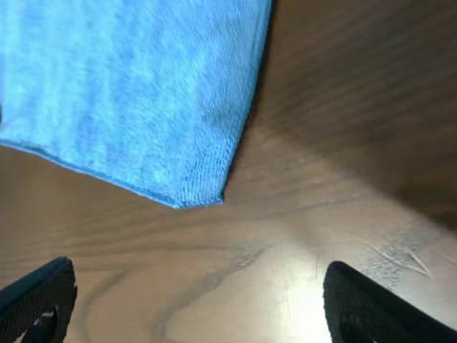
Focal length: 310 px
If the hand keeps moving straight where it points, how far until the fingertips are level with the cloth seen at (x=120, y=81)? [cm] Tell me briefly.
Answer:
Around 14 cm forward.
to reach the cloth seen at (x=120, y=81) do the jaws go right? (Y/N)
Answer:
N
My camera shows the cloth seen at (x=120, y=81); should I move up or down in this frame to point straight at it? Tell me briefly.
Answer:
Needs to go up.
